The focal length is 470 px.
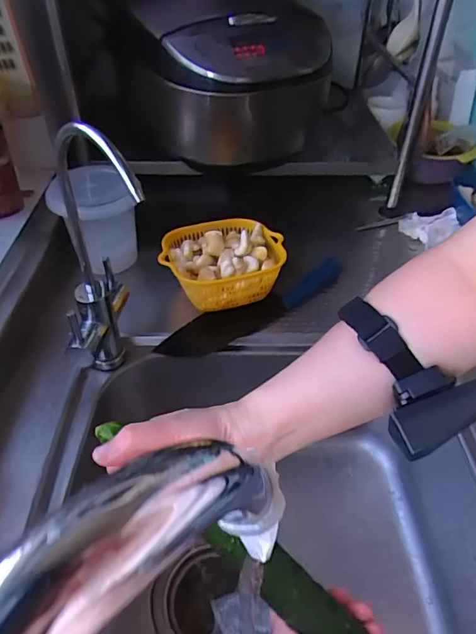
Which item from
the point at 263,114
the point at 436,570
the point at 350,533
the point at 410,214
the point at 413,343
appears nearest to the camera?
the point at 413,343

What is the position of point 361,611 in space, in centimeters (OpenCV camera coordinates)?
(9.6, 22.8, 36.2)

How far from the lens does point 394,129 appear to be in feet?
2.95

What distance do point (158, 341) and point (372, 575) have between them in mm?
373

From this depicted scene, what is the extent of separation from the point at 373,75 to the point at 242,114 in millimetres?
454

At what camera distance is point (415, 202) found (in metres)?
0.89

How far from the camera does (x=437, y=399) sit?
0.31 m

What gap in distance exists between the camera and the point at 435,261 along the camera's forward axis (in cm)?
34.6

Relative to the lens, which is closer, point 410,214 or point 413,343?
point 413,343

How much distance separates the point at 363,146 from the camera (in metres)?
1.00

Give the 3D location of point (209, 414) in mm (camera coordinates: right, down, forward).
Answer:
(-21, 72, 346)

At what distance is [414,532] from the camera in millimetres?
571

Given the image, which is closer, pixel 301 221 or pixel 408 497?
pixel 408 497

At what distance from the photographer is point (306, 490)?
64.3 centimetres

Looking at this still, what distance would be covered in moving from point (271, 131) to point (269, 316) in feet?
1.08

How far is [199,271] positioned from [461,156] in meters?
0.58

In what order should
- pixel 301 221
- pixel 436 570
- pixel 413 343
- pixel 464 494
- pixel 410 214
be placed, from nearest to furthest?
pixel 413 343 → pixel 464 494 → pixel 436 570 → pixel 410 214 → pixel 301 221

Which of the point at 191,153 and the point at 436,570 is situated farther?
the point at 191,153

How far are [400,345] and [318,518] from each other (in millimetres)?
372

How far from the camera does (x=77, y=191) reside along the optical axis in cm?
59.3

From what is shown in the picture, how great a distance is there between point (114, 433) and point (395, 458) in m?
0.43

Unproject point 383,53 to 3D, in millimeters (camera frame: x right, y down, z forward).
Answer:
(288, -523, 929)

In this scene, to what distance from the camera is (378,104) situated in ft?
3.31
